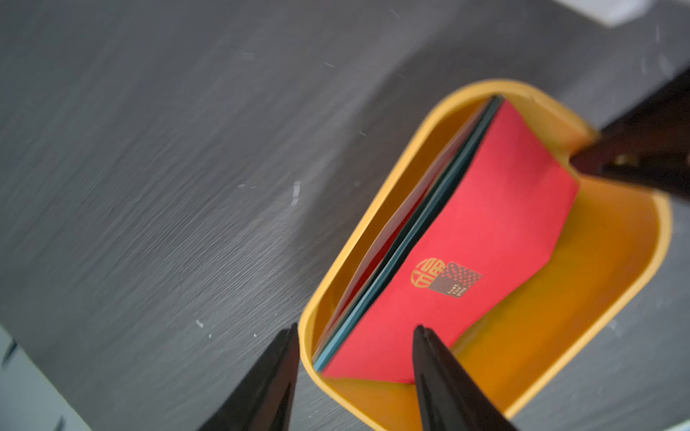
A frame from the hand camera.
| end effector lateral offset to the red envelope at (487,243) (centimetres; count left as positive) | -8.8 |
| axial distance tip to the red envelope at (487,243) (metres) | 0.067 |
